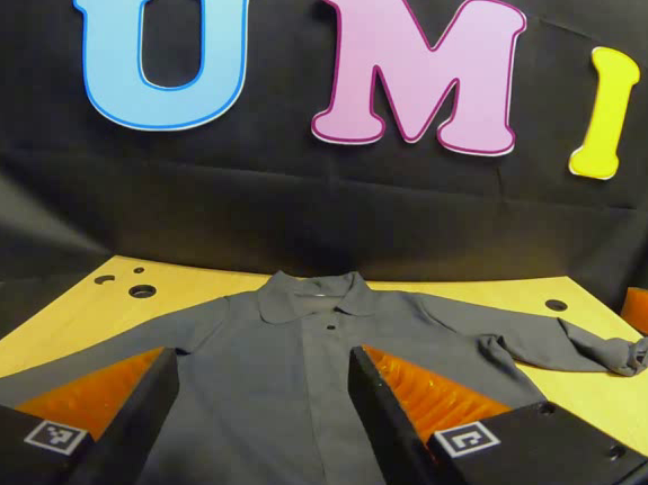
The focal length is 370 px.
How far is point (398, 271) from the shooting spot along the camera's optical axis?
73.4 cm

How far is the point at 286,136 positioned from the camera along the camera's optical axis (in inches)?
21.89

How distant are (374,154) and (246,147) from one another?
215 mm

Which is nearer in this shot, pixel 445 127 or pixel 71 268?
pixel 445 127

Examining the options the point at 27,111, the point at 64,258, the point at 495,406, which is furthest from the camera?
the point at 64,258

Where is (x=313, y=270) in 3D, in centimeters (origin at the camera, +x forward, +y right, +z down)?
(72.8, -1.9, 6.5)

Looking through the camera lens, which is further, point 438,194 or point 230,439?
point 438,194

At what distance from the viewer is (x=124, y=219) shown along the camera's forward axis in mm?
652

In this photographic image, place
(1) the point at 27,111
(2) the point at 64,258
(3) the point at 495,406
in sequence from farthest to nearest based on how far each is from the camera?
(2) the point at 64,258 > (1) the point at 27,111 > (3) the point at 495,406

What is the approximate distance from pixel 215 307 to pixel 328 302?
197mm

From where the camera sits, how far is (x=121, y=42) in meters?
0.44

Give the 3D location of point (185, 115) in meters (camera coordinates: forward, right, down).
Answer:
(0.521, -0.223, -0.234)

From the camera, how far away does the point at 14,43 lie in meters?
0.40

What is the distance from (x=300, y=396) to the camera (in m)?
0.41

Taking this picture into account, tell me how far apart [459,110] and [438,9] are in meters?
0.19

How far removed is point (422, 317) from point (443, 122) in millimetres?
372

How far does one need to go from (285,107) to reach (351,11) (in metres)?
0.20

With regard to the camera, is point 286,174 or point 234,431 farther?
point 286,174

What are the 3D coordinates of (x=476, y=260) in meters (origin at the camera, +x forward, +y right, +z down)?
(0.730, 0.328, 0.052)

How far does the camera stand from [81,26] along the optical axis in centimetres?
41.0

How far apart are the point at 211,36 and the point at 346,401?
61.5 cm

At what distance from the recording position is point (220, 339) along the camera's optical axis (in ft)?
1.64

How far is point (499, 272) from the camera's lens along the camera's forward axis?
2.469 ft
